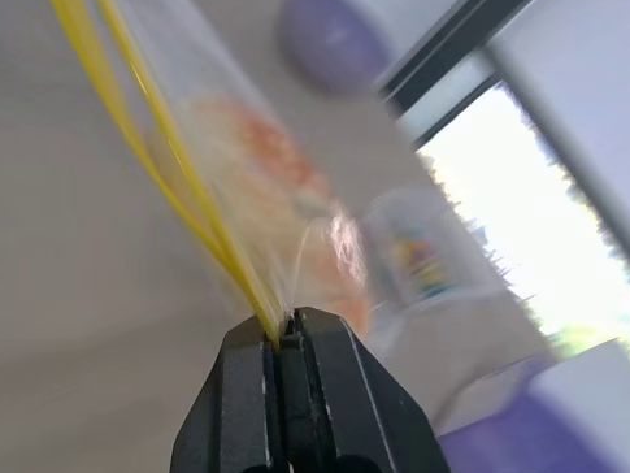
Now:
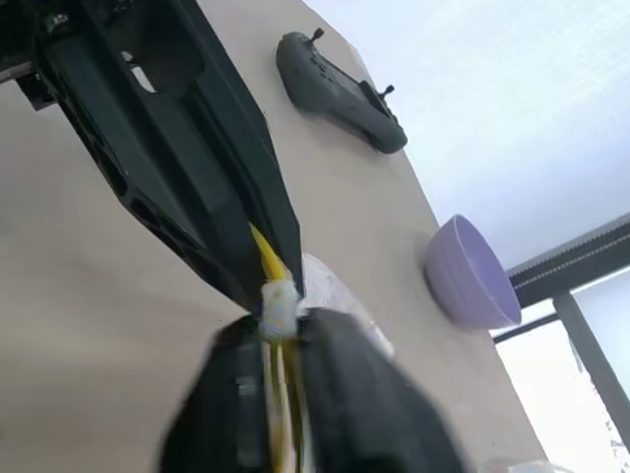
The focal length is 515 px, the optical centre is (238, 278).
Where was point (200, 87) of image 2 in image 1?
out of view
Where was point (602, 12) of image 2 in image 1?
out of view
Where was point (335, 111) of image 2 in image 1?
out of view
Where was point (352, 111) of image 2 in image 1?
out of view
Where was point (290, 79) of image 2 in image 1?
out of view
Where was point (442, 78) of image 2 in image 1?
out of view
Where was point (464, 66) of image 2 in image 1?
out of view
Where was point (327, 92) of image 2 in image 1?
out of view
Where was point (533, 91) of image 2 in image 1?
out of view
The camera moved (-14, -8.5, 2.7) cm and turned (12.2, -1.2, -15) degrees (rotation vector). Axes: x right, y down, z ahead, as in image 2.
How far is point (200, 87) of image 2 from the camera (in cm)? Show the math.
Match in image 1: out of view, so can't triangulate
Depth by eye ≈ 11.0 cm
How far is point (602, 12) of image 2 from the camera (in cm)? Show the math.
Match in image 1: out of view, so can't triangulate
Depth by eye ≈ 68.3 cm
